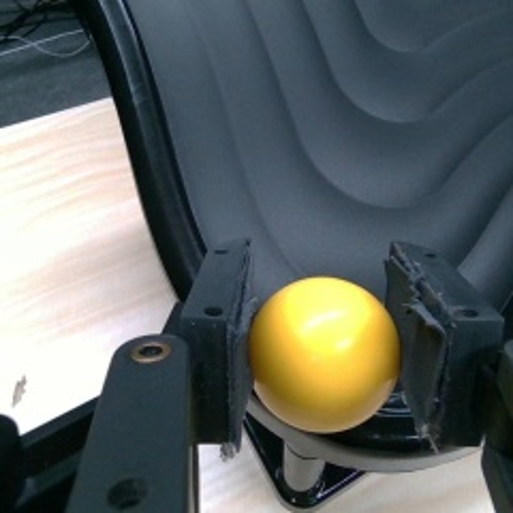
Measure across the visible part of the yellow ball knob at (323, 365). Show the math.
Real size ≈ 3.0 cm
Endpoints: (323, 276), (323, 432)
Apparent size = 432 - 276 = 156 px
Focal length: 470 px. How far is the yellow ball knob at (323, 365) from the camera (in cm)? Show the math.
Depth = focal length · real size / apparent size = 470 · 3.0 / 156 = 9.0 cm
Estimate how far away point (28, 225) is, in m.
0.292
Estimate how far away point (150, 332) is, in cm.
24.7
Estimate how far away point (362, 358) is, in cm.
8.5
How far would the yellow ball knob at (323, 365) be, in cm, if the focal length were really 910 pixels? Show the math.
Depth = focal length · real size / apparent size = 910 · 3.0 / 156 = 17.5 cm
